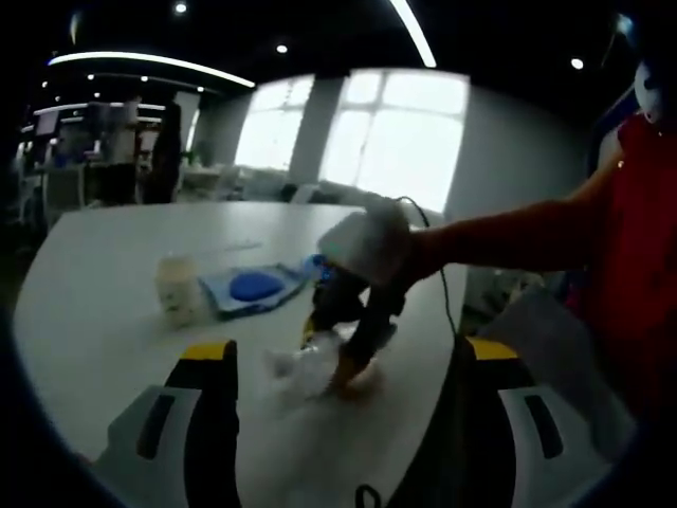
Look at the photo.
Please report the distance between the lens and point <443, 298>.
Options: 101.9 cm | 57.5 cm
57.5 cm
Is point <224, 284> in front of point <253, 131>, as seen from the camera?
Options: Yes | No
Yes
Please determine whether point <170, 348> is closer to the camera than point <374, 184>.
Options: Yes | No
Yes
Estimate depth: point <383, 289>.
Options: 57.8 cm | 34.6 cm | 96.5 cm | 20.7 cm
20.7 cm
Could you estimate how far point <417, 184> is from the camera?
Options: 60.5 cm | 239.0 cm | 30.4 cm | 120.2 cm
239.0 cm
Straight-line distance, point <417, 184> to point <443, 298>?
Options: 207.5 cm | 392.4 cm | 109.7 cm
207.5 cm
